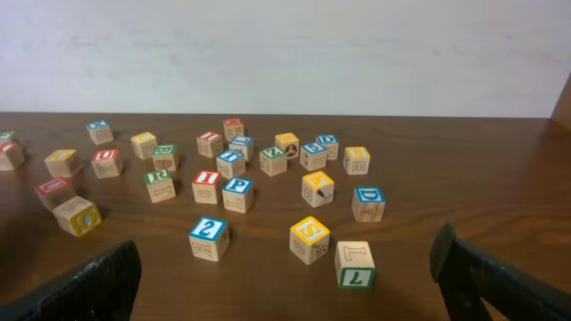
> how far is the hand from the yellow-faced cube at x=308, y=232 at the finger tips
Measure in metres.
around 0.192 m
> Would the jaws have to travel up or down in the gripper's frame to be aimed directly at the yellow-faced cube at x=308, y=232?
down
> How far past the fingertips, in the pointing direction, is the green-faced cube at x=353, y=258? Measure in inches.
around 5.0 in
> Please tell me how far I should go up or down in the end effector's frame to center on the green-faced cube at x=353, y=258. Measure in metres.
0.117 m down
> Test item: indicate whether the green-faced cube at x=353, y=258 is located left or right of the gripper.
right
